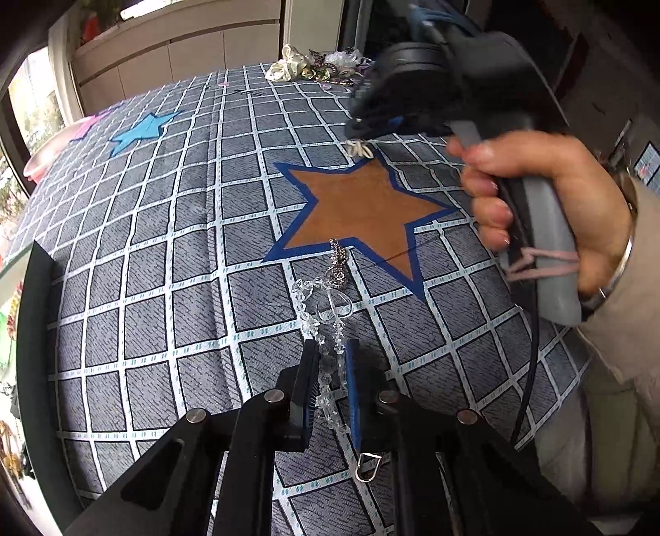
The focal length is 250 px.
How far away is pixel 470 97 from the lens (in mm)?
74

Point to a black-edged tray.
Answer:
[37, 330]

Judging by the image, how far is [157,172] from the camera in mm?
187

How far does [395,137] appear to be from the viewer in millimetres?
253

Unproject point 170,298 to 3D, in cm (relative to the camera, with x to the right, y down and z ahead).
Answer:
(-9.8, 1.0, 13.1)

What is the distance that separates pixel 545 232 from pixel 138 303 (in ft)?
0.733

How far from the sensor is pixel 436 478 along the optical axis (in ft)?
0.145

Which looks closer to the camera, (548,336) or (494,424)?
(494,424)

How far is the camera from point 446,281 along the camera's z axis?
0.161 meters

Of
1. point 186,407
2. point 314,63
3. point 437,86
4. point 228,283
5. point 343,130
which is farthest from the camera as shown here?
point 314,63

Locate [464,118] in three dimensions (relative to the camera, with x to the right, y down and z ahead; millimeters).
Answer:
(66, -82, 96)

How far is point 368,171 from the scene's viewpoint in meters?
0.208

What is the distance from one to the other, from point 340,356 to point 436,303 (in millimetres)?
70

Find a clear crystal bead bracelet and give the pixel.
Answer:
[326, 318]

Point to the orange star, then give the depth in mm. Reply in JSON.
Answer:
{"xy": [363, 202], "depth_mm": 187}

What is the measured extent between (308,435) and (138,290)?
141mm

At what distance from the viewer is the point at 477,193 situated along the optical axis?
10.9 cm

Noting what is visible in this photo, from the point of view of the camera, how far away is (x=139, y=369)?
108mm

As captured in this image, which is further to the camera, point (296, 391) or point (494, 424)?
point (494, 424)

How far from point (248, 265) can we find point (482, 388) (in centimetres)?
16.3
